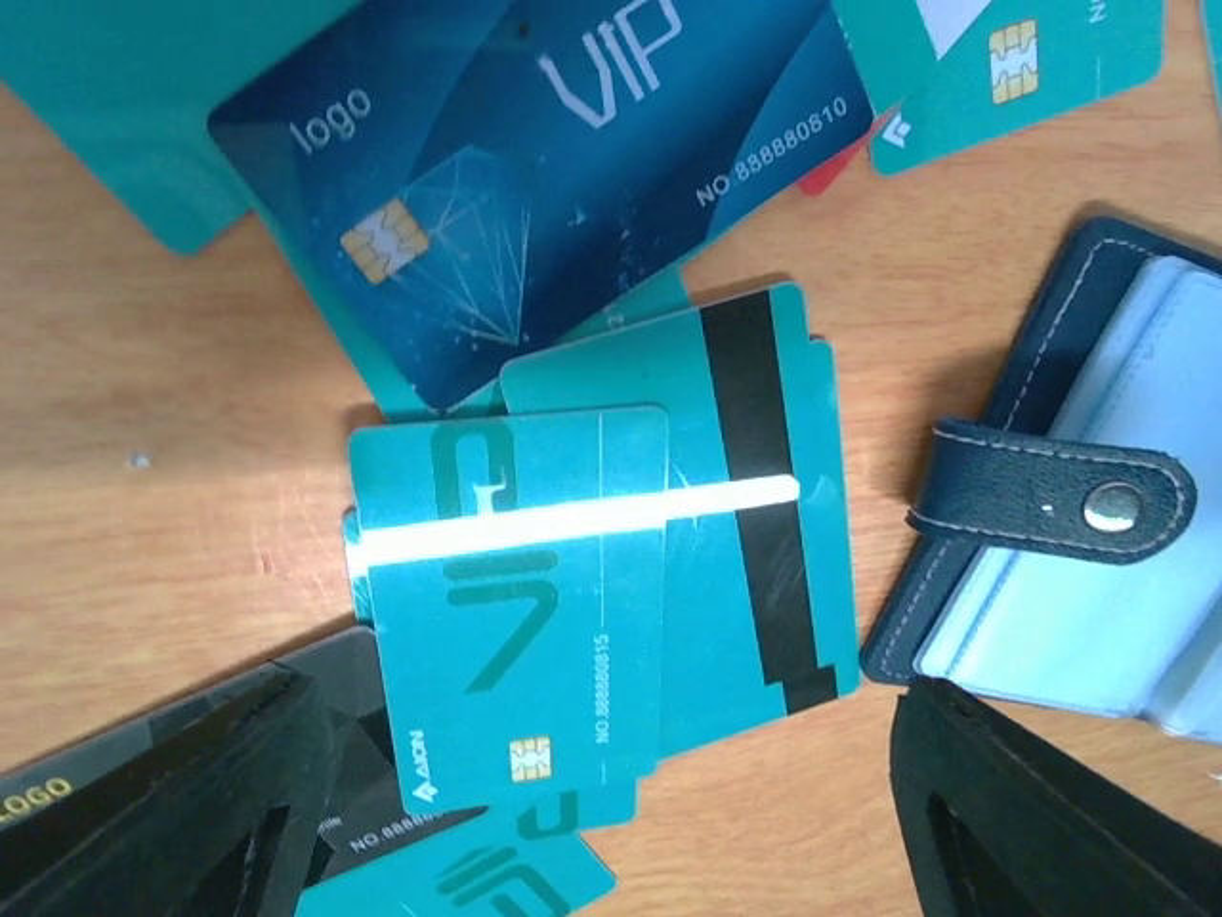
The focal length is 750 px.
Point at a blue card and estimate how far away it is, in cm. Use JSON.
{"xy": [757, 639], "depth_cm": 15.6}
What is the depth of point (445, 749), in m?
0.152
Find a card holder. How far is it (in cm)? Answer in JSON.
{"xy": [1016, 486], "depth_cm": 13.2}
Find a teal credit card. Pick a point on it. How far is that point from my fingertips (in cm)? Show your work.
Where the fingertips would meet: pixel (609, 717), depth ~ 9.5 cm
Teal credit card: pixel (516, 616), depth ~ 14.2 cm
Forward = object depth - fingertip depth = 14.2 - 9.5 = 4.7 cm
Right of the fingertips ~ -1.7 cm
Down from the fingertips ~ -0.3 cm
Straight-line distance = sqrt(forward**2 + right**2 + down**2) = sqrt(4.7**2 + (-1.7)**2 + (-0.3)**2) = 5.0 cm
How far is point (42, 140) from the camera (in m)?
0.100
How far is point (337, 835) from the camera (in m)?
0.155
